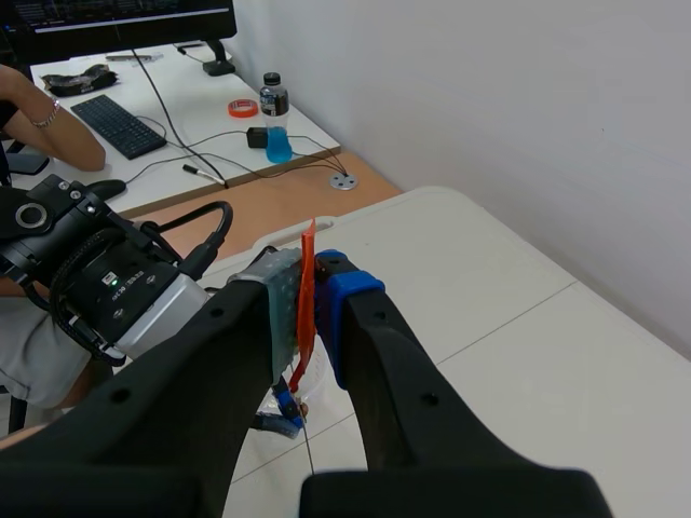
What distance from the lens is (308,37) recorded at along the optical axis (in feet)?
3.80

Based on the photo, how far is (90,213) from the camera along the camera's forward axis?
0.25 metres

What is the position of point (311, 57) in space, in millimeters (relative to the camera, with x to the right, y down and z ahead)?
(-112, -561, 1183)

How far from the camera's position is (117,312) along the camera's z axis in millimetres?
192

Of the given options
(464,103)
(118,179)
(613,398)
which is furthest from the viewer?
(118,179)

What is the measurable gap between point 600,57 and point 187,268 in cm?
61.1

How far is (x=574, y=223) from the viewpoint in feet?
2.26

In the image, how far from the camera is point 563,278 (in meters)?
0.56

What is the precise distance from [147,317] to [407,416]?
152 millimetres

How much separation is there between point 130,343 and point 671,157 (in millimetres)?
638

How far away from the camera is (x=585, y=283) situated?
71.2 centimetres

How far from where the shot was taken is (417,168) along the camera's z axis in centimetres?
98.1

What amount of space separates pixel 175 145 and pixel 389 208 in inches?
31.12

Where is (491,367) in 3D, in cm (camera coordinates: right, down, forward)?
(15.4, 12.2, 46.3)

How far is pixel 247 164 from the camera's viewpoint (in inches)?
43.75

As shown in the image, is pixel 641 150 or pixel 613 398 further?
pixel 641 150

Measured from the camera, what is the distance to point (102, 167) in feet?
3.53

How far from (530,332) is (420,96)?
57.5cm

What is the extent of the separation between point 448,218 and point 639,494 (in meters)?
0.40

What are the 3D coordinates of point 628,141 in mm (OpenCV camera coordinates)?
(379, -157, 569)

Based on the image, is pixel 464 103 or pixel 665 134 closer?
pixel 665 134

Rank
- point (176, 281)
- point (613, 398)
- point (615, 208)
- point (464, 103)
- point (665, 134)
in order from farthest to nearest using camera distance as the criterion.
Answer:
point (464, 103), point (615, 208), point (665, 134), point (613, 398), point (176, 281)

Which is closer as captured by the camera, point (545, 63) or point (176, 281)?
point (176, 281)
